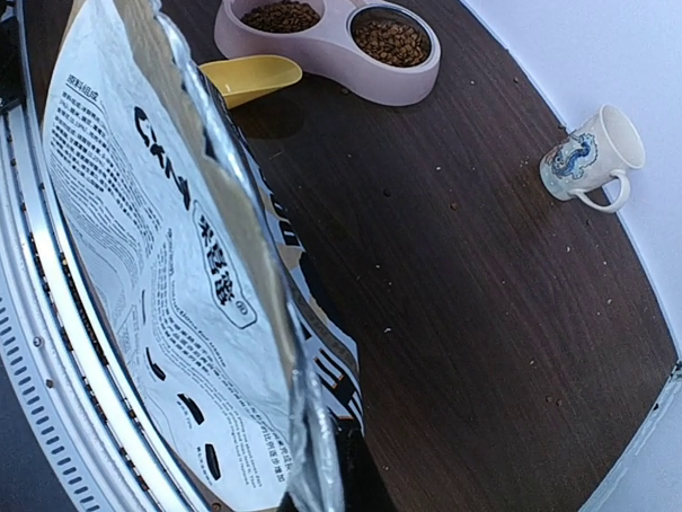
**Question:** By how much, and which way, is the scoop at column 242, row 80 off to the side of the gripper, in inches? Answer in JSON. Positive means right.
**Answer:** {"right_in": -3.9}

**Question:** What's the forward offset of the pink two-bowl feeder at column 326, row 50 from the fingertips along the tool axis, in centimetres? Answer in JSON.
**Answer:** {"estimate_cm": 41.3}

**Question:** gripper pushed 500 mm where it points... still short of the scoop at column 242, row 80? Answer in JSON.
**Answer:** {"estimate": false}

